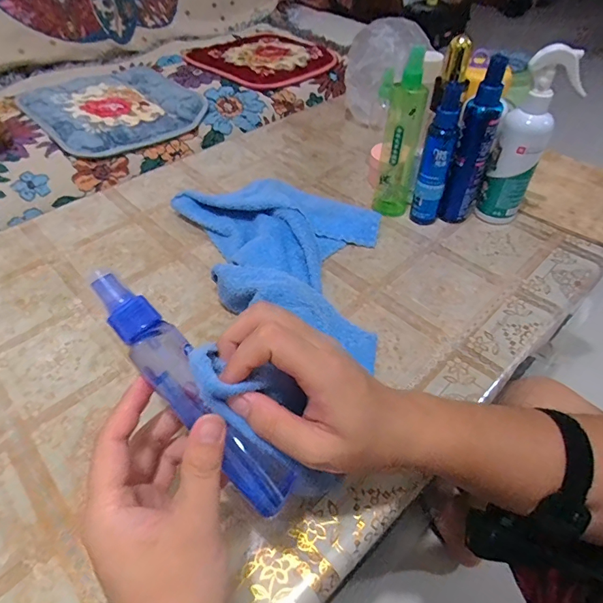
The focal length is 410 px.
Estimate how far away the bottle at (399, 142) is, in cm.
52.7
